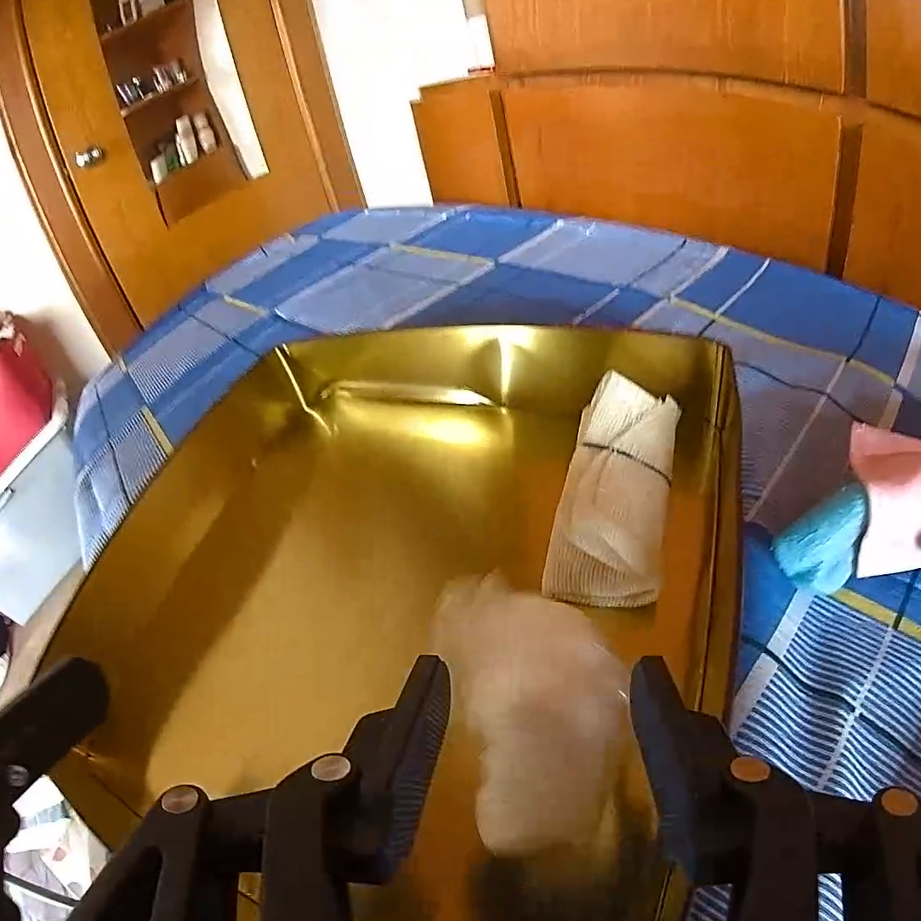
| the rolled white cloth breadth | 4.2 cm |
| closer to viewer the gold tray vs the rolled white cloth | The rolled white cloth |
